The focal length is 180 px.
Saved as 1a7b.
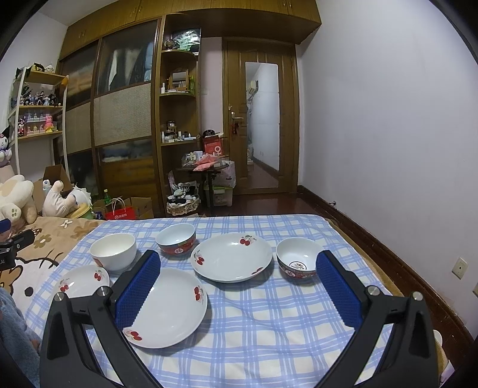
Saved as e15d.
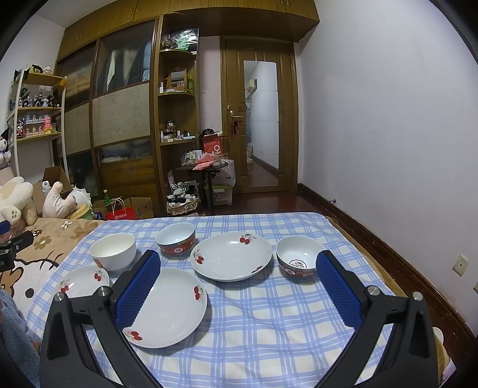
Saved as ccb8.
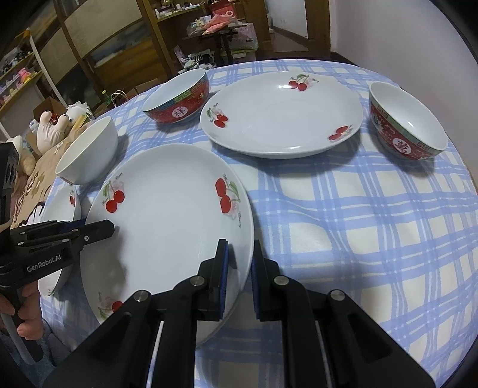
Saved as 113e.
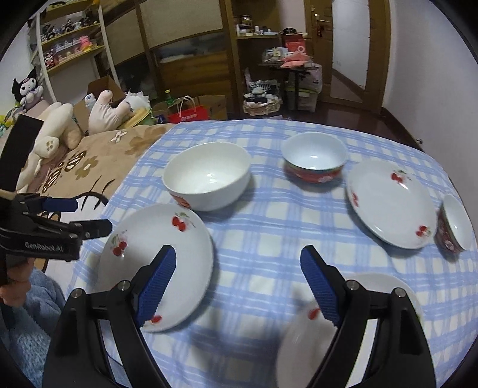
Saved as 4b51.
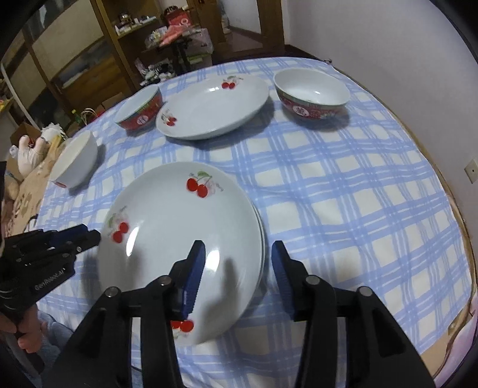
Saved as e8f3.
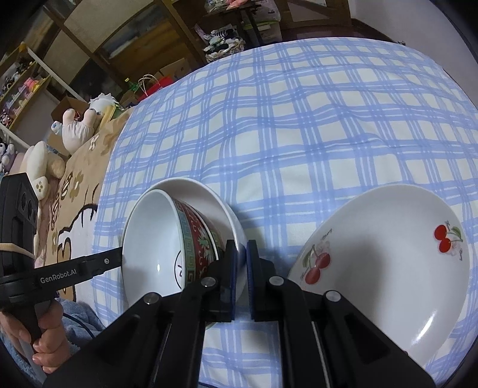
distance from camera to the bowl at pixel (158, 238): 0.5 ft
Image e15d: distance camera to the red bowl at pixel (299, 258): 1.3 ft
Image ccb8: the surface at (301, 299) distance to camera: 0.2 ft
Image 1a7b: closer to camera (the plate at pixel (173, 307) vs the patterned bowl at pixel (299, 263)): The plate
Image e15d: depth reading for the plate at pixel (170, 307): 0.9 ft
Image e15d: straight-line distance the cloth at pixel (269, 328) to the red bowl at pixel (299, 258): 0.6 ft
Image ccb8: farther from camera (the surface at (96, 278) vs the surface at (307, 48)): The surface at (307, 48)
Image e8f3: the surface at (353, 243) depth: 0.4 ft
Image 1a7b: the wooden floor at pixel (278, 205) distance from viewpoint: 6.5 ft
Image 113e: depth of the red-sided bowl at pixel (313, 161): 1.0 ft
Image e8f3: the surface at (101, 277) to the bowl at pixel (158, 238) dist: 0.7 ft
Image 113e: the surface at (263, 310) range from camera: 0.6 ft
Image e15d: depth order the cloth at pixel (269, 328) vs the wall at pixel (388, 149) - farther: The wall
